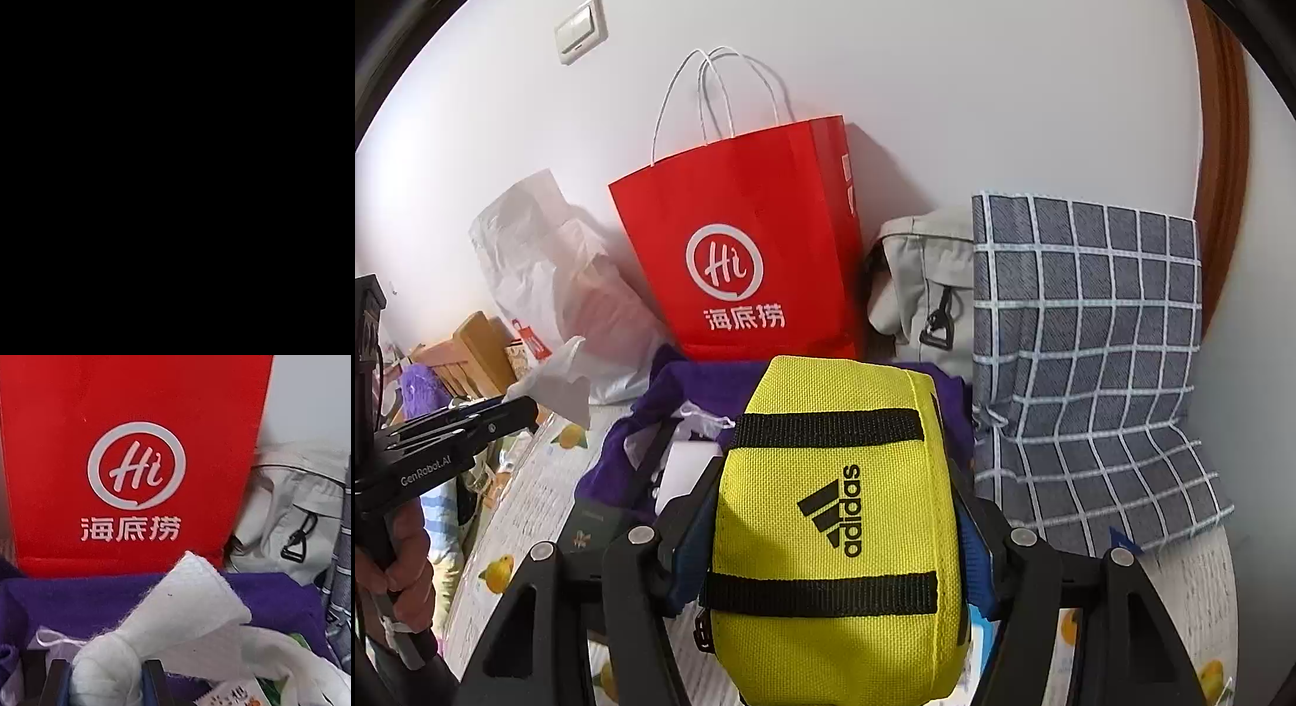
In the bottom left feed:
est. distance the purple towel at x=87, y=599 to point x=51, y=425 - 7.0 in
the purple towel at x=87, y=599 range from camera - 13.9 in
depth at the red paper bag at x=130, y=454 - 11.8 in
